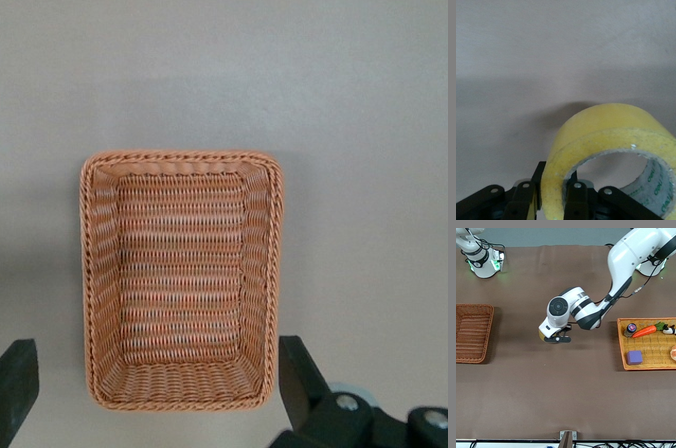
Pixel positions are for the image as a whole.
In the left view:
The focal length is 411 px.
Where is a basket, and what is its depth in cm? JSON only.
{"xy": [181, 279], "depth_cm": 56.9}
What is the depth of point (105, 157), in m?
0.492
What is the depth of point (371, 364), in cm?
59.2
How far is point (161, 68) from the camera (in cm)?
53.0
